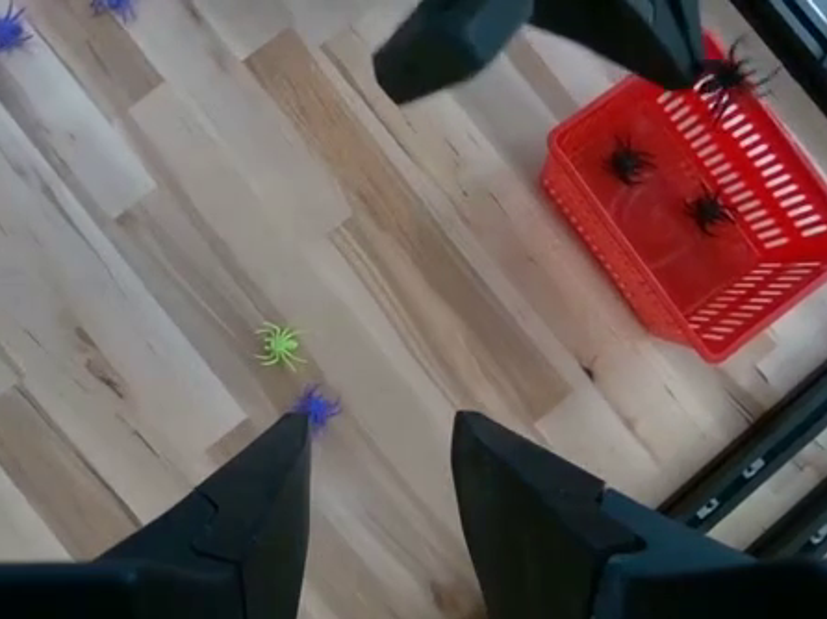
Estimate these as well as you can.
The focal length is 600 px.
Since the purple spider at pixel 8,34 won't move, the red basket at pixel 707,286 must go to the left in the image to meet it.
Gripper direction (vertical, image) to get closer to the purple spider at pixel 8,34: up.
Vertical direction in the photo, the purple spider at pixel 8,34 to the red basket at pixel 707,286: down.
